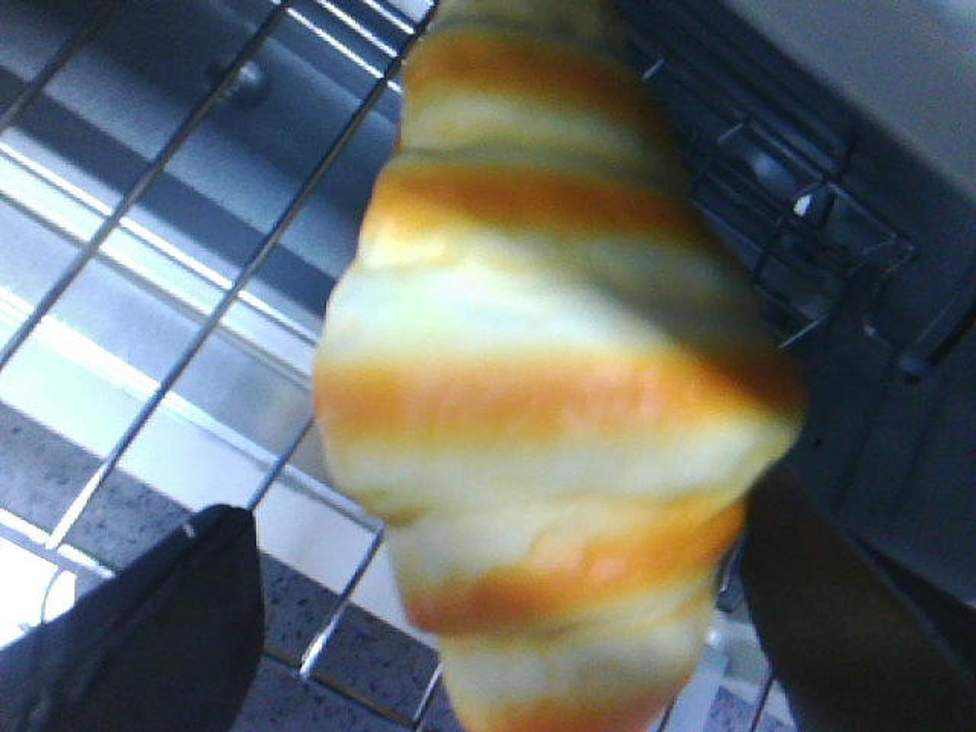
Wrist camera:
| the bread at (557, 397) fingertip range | 3.1 centimetres |
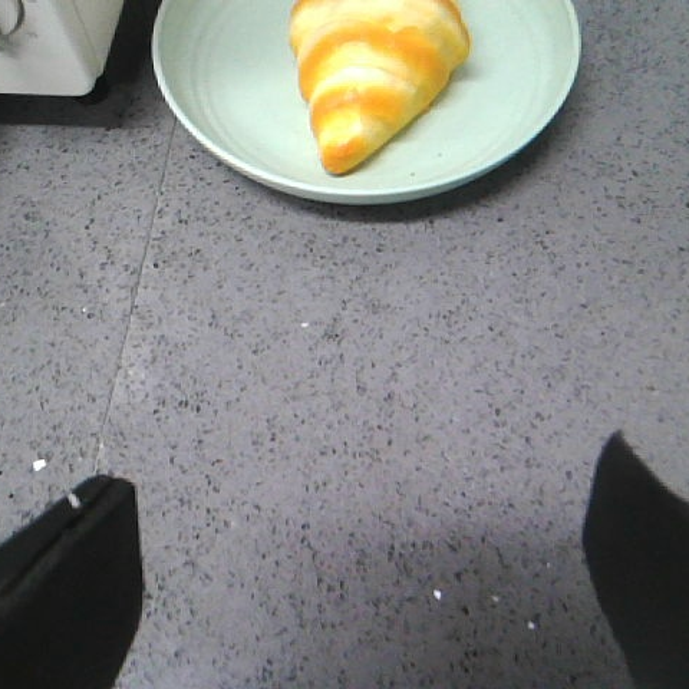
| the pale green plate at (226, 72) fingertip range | 28.7 centimetres |
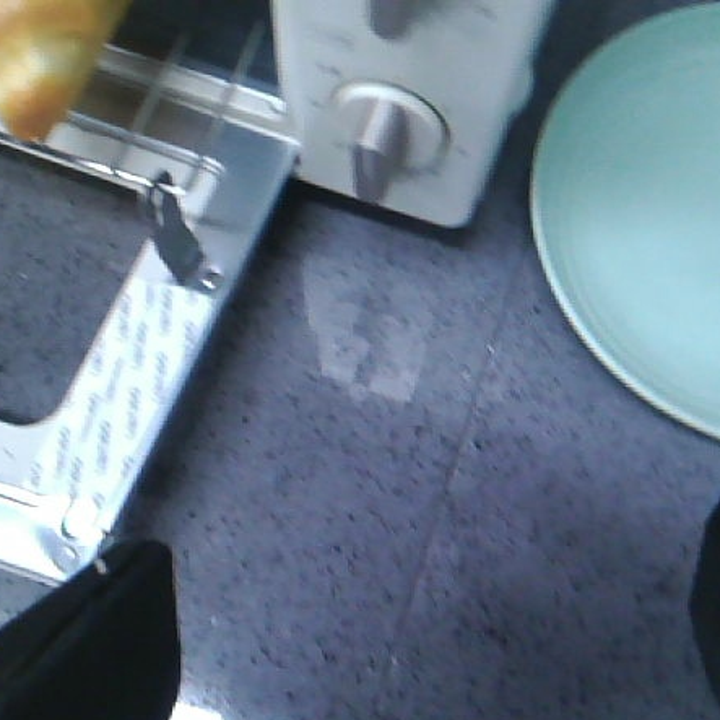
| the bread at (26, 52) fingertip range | 18.6 centimetres |
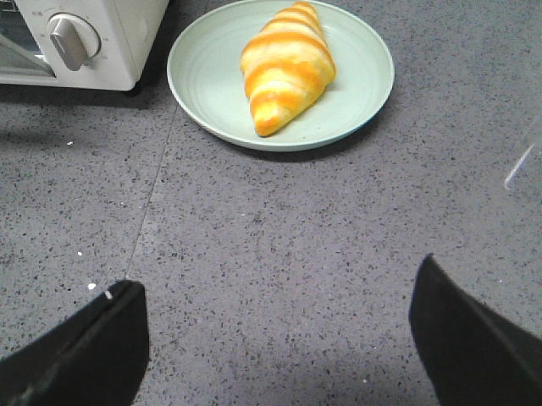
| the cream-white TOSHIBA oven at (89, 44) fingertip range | 26.9 centimetres |
